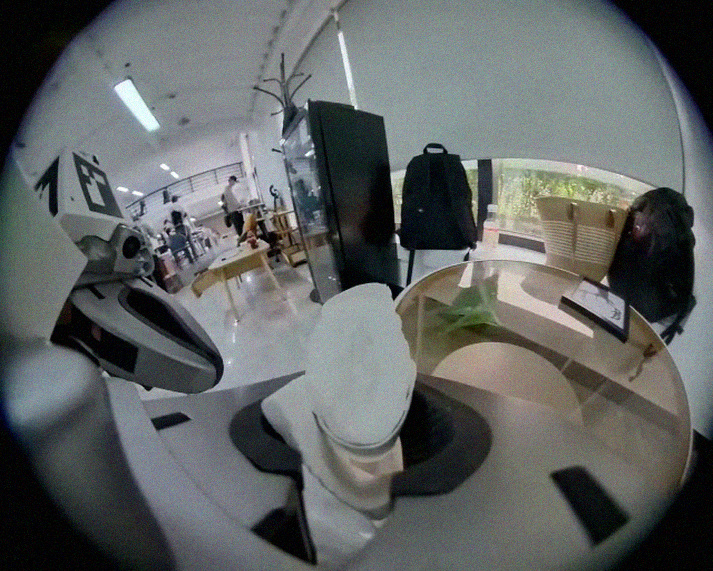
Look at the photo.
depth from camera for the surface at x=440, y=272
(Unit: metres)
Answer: 0.393
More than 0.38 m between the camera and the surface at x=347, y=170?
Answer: Yes.
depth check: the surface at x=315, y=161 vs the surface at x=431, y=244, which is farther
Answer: surface at x=431, y=244
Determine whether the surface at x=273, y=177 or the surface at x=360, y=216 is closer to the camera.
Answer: surface at x=360, y=216
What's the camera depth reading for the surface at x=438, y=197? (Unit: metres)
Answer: 0.698
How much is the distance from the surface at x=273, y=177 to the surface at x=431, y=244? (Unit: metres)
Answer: 3.223
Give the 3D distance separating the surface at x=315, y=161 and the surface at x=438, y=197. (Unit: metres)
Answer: 0.566
